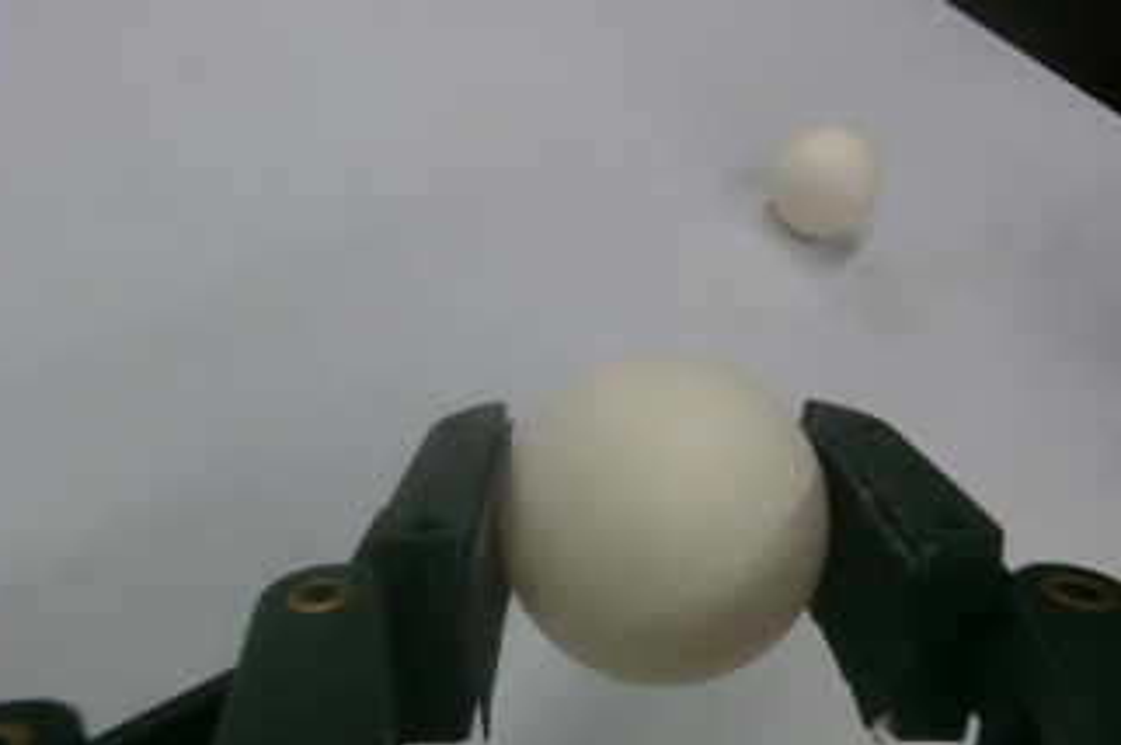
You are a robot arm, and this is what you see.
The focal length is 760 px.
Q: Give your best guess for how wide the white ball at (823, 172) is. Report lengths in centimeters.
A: roughly 3.8 cm
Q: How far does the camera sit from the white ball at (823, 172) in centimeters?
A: roughly 26.8 cm
